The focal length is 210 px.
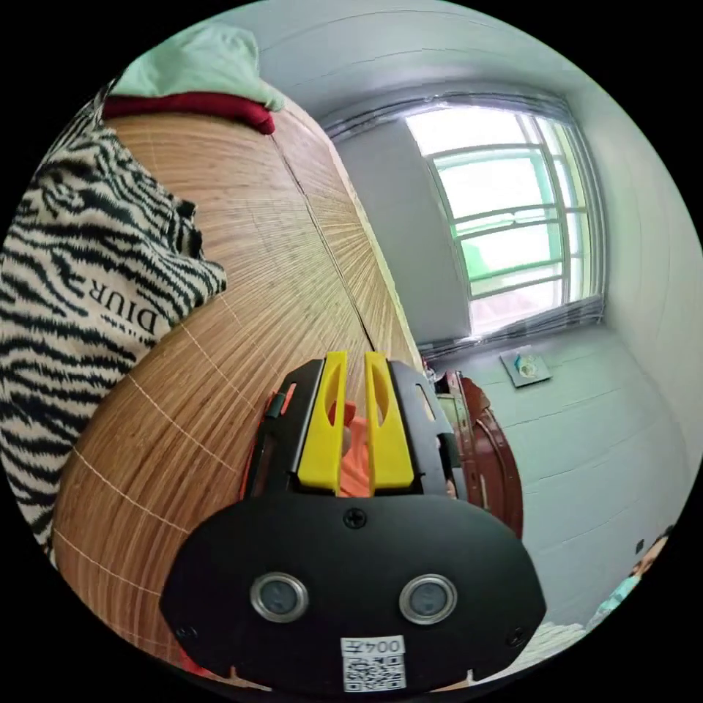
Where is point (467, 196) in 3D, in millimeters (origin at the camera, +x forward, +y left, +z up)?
(1481, -1103, 1590)

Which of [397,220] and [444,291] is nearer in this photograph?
[397,220]

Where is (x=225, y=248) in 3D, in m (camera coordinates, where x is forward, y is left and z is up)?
(0.191, 0.150, 0.126)

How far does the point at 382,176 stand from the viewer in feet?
4.893

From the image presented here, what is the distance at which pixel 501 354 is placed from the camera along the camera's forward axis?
2.186 meters

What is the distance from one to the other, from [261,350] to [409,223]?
2079 mm

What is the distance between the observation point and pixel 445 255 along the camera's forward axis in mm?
1845

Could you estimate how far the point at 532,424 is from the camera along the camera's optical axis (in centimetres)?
144.8

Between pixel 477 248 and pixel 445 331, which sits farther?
pixel 445 331

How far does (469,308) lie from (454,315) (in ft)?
0.667

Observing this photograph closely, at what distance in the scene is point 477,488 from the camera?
116.4 centimetres

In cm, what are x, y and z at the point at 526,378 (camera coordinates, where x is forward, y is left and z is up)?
(177.4, -185.2, -21.8)

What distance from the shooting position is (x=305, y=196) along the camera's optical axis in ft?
1.315

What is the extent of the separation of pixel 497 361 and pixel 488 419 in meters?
0.885

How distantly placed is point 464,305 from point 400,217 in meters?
1.185

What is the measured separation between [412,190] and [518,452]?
255.8 cm

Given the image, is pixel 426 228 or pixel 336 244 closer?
pixel 336 244

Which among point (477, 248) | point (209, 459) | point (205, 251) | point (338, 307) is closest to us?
point (209, 459)

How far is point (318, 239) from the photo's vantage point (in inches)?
16.66

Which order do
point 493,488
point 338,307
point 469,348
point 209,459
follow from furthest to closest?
point 469,348
point 493,488
point 338,307
point 209,459

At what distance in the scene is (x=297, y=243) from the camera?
34.0 cm

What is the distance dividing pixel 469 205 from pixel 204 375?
7.941 feet

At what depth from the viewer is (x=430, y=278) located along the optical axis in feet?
6.571
